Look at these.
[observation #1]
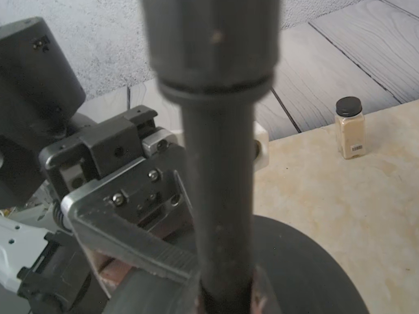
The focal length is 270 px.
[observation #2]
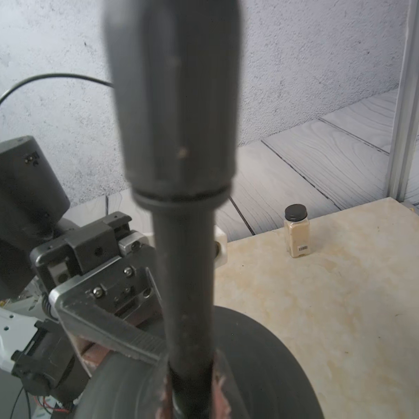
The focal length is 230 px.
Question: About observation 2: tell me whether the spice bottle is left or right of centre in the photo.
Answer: right

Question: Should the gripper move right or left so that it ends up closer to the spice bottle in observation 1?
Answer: right

